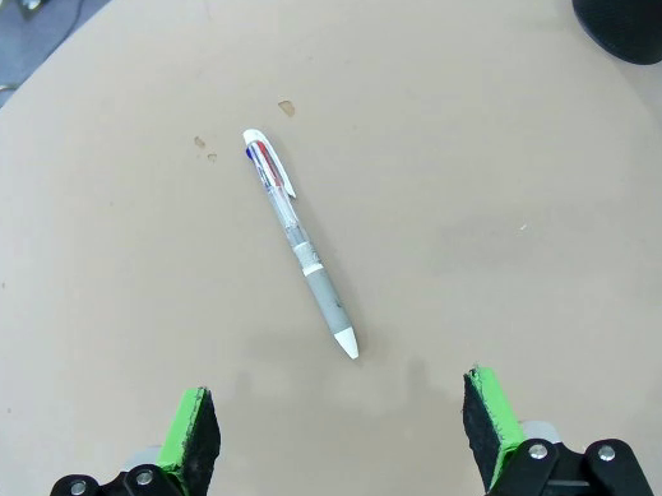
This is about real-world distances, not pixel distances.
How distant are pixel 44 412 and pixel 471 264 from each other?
0.977 ft

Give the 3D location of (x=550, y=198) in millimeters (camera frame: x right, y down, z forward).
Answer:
(123, -29, 239)

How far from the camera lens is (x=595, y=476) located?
83 mm

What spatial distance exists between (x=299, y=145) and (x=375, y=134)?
0.045 metres

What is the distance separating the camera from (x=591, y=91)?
24.2 centimetres

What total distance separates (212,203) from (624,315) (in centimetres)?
24.8

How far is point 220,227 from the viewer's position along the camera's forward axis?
264 millimetres

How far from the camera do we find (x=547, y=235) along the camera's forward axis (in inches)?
9.30

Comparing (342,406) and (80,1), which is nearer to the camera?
(342,406)

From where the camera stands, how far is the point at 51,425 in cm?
26.5

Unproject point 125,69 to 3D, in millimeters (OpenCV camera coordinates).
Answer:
(-145, -129, 291)

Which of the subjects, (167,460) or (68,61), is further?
(68,61)

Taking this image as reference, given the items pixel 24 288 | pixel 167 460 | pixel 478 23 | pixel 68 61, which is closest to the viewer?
pixel 167 460

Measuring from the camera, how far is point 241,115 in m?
0.272

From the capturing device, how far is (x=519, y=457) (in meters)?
0.093

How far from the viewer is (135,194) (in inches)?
10.84

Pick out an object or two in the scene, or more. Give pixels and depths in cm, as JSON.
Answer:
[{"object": "white pen", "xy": [300, 242], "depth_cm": 24.8}]

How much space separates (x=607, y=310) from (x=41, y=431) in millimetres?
376
